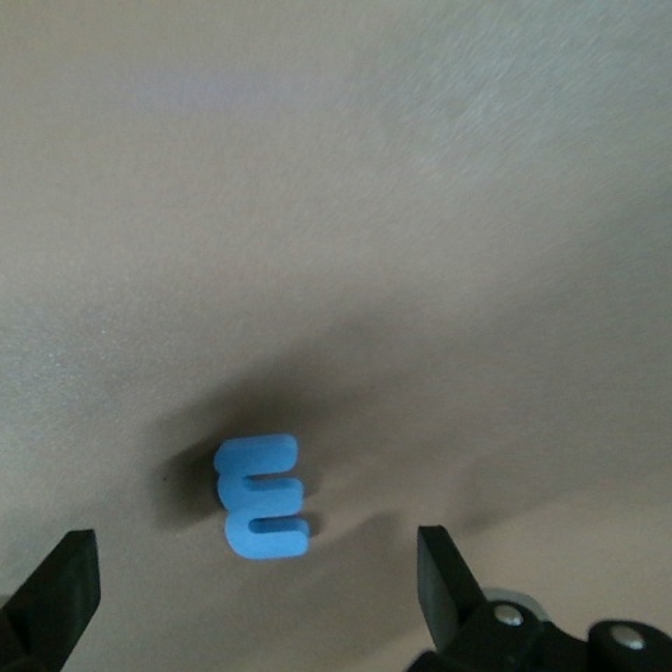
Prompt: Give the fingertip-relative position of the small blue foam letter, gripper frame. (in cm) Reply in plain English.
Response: Approximately 0.2 cm to the right, 0.3 cm up and 0.3 cm back.

